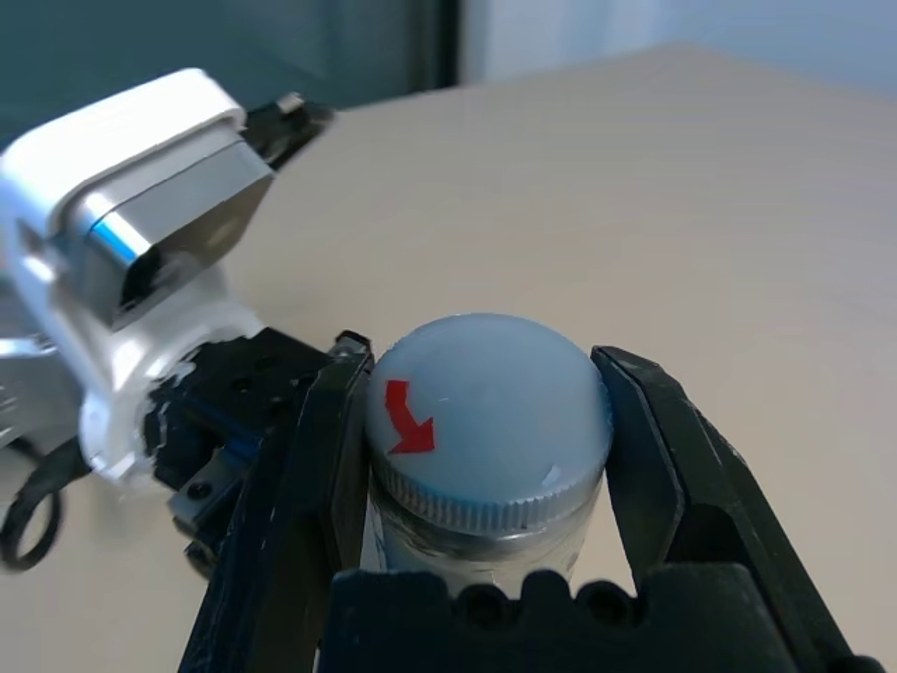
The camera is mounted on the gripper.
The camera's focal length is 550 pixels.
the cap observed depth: 10.7cm.
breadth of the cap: 4.8cm.
